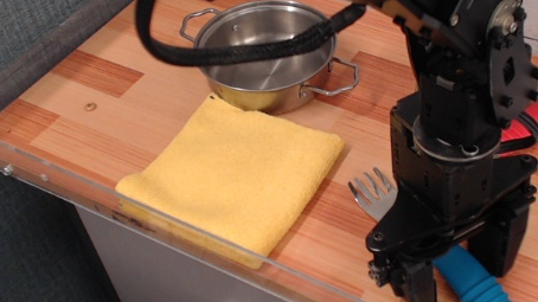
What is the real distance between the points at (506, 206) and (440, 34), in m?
0.14
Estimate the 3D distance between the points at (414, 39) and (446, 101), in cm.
2.9
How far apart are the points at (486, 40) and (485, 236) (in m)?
0.15
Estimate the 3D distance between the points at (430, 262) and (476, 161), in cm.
6.4
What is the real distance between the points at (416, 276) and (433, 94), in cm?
9.4
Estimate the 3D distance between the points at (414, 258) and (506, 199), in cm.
6.1
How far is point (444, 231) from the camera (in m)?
0.36
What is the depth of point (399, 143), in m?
0.35
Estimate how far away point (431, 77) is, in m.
0.30
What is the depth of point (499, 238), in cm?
38.0
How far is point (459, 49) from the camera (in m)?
0.27
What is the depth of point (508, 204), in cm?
37.0
